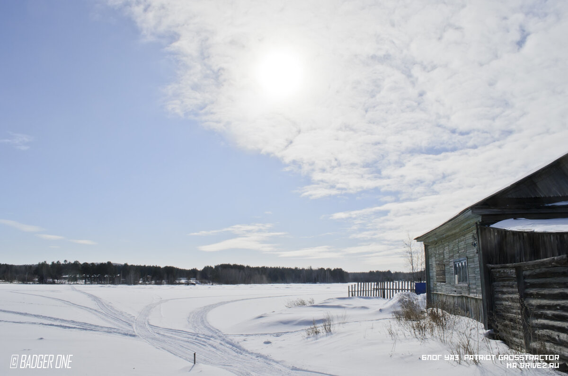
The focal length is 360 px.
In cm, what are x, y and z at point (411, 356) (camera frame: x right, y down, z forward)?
(293, 388, 828)

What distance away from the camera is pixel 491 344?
28.5 feet

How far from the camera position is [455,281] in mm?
13258

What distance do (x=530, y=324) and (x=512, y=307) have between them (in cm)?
102

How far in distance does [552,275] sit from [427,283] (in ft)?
34.9

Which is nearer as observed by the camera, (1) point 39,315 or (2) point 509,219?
(2) point 509,219

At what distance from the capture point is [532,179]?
1099 cm

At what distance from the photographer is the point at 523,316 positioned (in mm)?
7859

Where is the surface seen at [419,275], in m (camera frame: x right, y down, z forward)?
(14.11, 9.11, 37.56)

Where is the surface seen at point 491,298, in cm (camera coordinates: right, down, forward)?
(559, 298, 974)

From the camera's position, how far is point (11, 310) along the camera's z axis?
69.2ft

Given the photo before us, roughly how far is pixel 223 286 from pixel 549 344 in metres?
70.7

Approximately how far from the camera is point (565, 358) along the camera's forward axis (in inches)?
250

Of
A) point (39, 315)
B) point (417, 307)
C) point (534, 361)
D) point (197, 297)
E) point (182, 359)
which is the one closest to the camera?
point (534, 361)

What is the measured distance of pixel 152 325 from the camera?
1714cm

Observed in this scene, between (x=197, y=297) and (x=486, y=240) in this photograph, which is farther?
(x=197, y=297)

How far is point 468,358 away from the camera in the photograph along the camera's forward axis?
745 cm

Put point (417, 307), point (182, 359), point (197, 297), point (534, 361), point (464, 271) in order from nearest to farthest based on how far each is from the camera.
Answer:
point (534, 361)
point (182, 359)
point (464, 271)
point (417, 307)
point (197, 297)

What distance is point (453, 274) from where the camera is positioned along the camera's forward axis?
13.6 metres

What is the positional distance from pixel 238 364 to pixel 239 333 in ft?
18.9

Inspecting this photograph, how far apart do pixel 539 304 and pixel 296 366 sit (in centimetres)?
554

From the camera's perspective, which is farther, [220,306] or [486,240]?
[220,306]

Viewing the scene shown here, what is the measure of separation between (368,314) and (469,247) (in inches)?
289
